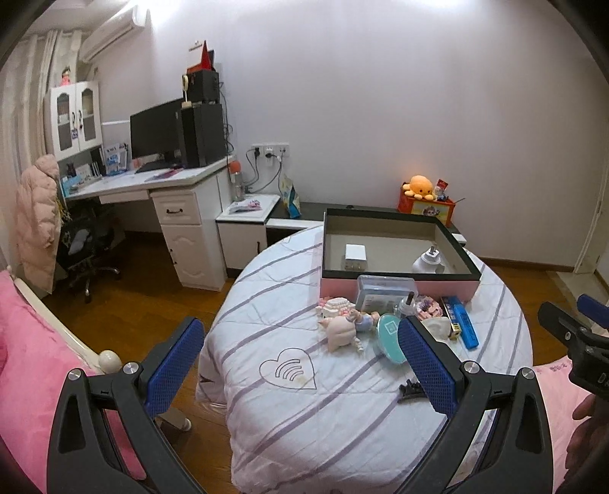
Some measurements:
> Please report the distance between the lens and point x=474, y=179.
Looks like 48.4 inches.
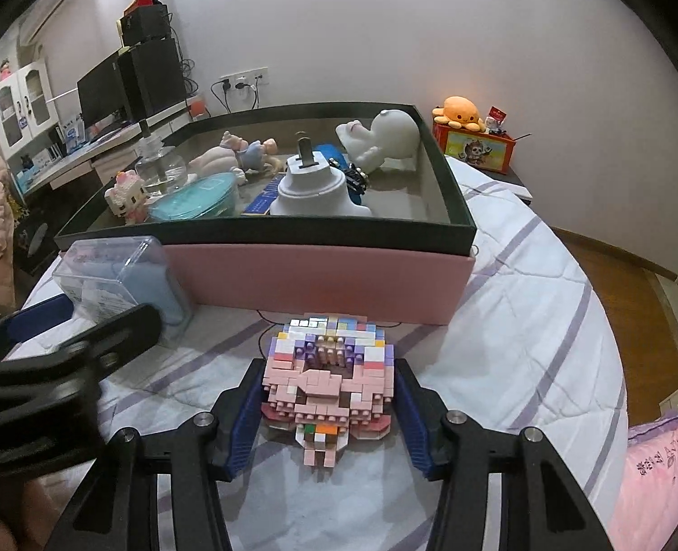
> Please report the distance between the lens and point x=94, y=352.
Looks like 2.4 inches.
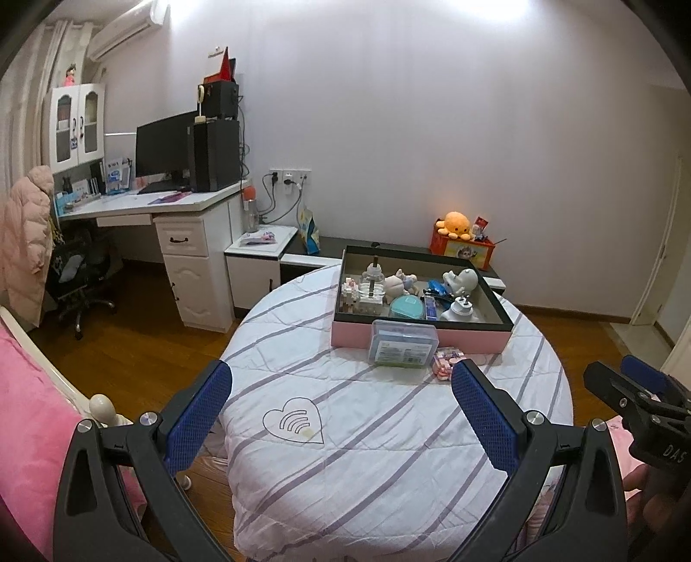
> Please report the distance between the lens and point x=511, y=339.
Looks like 15.4 inches.
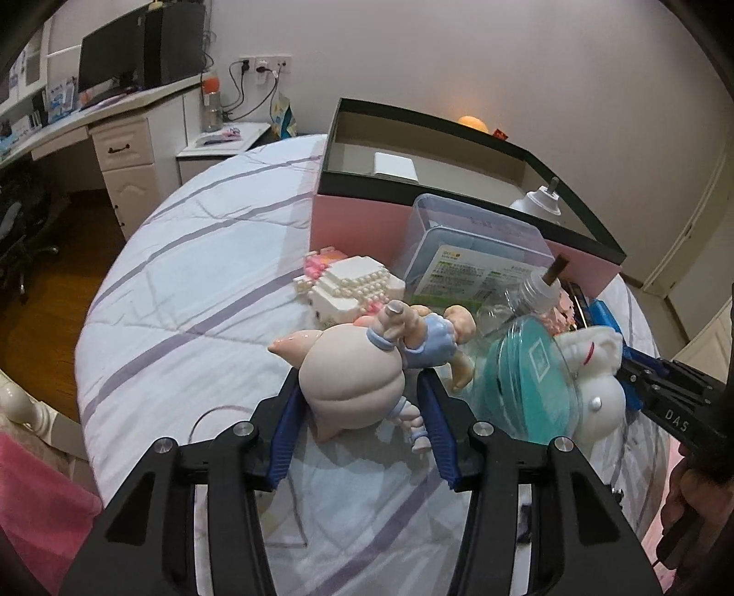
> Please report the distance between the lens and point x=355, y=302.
Looks like 4.9 inches.
